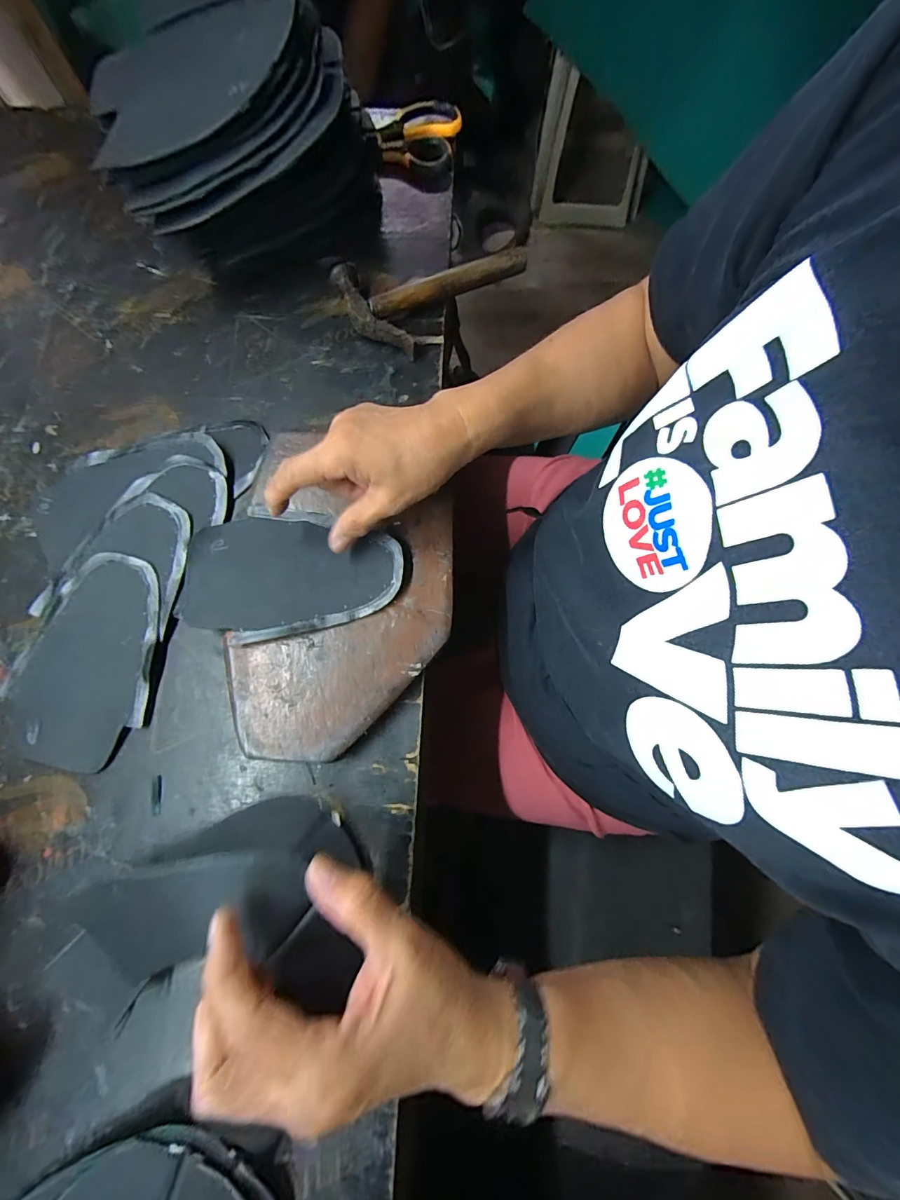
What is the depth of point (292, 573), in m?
0.34
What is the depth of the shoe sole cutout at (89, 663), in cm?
34.6
